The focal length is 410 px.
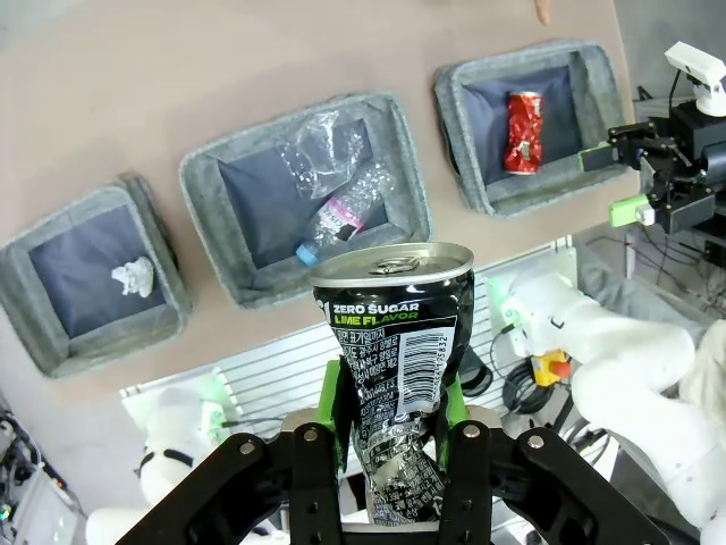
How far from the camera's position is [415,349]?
0.11 metres

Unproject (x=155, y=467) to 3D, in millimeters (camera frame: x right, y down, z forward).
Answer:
(-361, 322, 589)

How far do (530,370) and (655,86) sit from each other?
1.84 metres

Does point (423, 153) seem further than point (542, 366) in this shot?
No

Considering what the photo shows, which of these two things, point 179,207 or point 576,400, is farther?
point 576,400

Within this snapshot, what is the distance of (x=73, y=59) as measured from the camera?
41.4 centimetres

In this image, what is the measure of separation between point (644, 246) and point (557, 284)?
1.57 meters

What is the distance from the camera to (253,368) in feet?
2.64

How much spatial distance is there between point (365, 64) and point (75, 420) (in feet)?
6.35

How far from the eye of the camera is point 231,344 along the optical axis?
62.3 cm

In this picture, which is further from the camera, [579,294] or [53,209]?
[579,294]

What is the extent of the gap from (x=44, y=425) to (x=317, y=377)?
5.499 feet

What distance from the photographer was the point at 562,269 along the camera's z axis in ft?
2.84

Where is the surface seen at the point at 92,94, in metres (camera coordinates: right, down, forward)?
(-0.382, -0.255, 0.442)

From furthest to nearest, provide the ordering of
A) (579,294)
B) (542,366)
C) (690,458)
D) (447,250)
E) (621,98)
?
(542,366) → (579,294) → (621,98) → (690,458) → (447,250)

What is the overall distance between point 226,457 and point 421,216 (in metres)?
0.49

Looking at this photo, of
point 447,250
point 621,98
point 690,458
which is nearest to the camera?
point 447,250

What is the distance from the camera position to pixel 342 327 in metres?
0.11

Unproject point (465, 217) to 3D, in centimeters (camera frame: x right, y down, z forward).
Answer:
(15.4, -9.6, 63.0)

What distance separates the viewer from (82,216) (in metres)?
0.49

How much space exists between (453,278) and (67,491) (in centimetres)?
256.3

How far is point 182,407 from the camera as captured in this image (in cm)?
74.9

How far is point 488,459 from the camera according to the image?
9.4 cm
